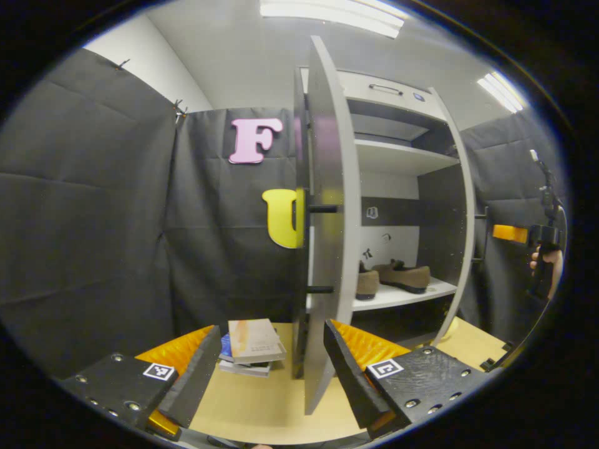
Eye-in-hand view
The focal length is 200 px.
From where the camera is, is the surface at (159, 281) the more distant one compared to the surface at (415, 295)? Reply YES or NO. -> YES
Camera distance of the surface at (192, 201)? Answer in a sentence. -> The camera is 91 centimeters from the surface at (192, 201).
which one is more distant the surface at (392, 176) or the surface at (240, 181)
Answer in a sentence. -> It would be the surface at (240, 181).
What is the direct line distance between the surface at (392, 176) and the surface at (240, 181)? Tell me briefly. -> About 72 centimeters apart.
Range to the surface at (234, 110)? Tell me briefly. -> About 98 centimeters from the camera.
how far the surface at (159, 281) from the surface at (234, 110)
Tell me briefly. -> 119 centimeters or so.
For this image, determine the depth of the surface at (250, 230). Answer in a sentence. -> I'd estimate 94 centimeters.
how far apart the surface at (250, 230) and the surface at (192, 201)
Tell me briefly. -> Roughly 35 centimeters.
